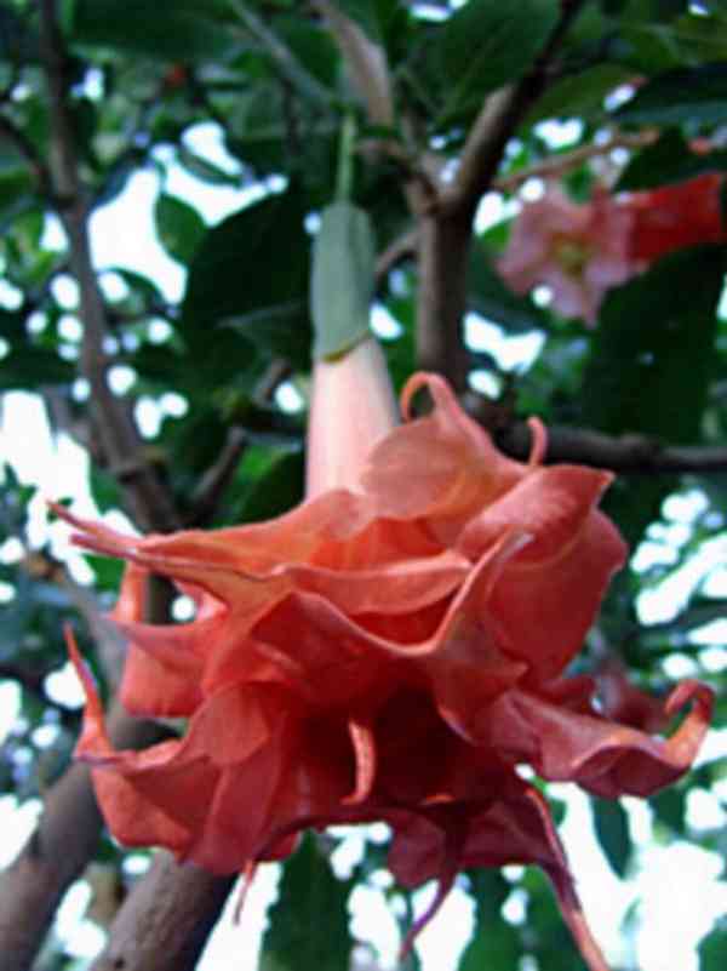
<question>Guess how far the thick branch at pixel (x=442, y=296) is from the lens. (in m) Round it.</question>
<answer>0.80</answer>
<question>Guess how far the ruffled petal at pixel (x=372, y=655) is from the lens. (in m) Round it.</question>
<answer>0.56</answer>
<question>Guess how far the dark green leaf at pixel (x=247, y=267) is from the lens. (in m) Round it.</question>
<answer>0.92</answer>
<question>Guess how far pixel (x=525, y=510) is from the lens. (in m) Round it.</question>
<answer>0.56</answer>
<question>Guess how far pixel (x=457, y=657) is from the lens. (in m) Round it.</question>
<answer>0.55</answer>
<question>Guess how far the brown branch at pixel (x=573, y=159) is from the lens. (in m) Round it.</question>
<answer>1.04</answer>
